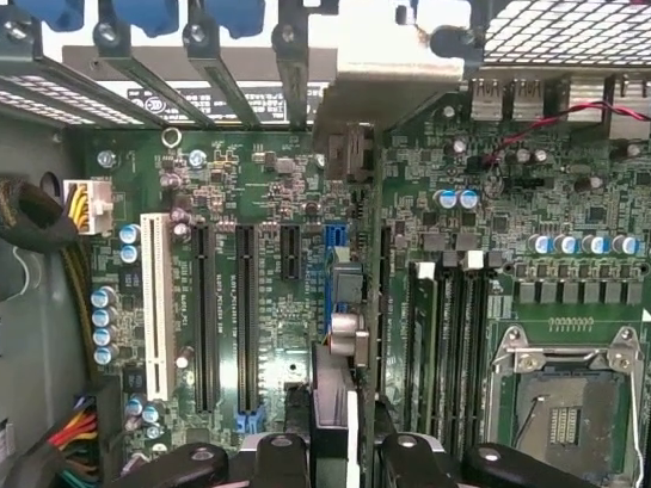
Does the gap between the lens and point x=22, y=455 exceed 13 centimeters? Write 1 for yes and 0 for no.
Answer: 1
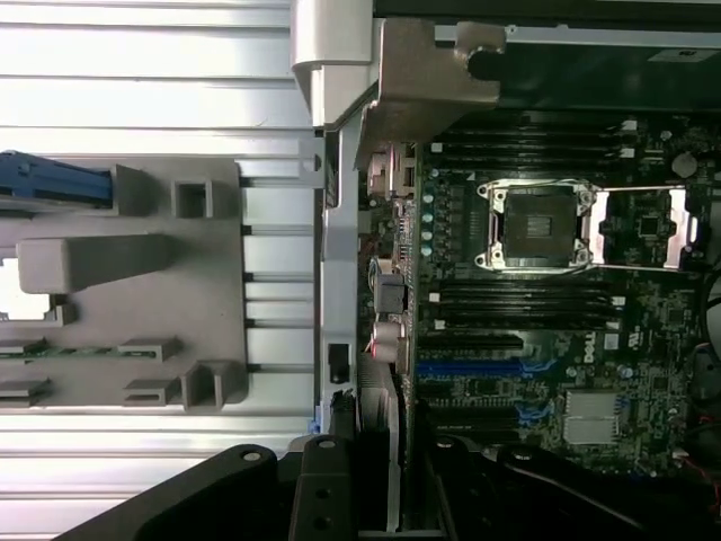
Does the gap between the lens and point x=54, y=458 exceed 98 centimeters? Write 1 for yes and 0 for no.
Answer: 0
